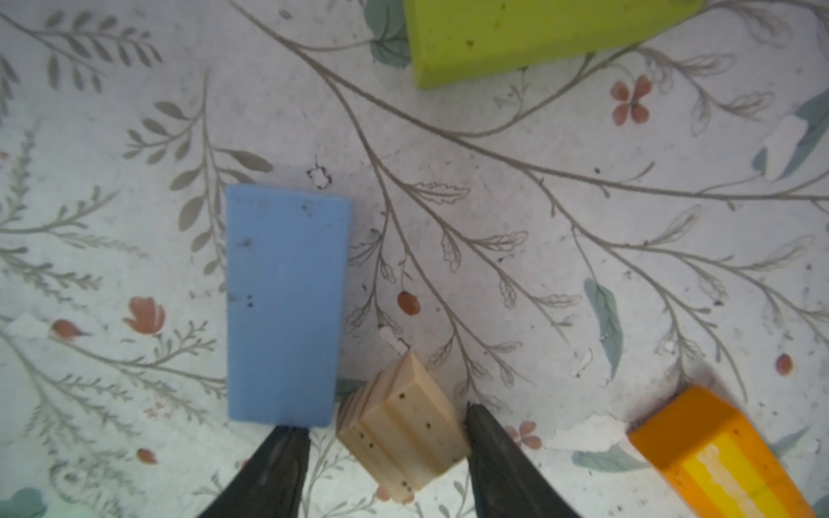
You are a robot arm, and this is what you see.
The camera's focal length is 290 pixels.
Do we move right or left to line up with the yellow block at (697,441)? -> Right
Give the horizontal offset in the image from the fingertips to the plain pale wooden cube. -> Right 0.3 centimetres
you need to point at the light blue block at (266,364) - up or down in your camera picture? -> Up
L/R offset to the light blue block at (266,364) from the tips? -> Left 3.2 centimetres
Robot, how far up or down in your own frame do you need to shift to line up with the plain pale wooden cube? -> Up 1.4 centimetres
